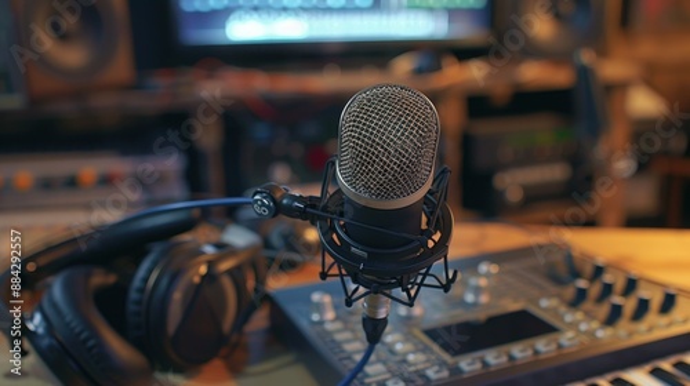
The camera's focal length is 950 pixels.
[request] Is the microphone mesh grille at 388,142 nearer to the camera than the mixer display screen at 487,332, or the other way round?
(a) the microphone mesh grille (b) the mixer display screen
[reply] (a)
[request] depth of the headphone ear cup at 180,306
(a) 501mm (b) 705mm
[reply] (b)
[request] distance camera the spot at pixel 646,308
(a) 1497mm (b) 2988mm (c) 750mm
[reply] (c)
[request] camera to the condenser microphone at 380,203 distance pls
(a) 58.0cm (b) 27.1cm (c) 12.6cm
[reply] (a)
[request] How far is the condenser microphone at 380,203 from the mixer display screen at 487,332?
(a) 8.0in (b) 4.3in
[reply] (a)
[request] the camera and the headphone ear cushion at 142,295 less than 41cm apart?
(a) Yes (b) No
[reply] (b)
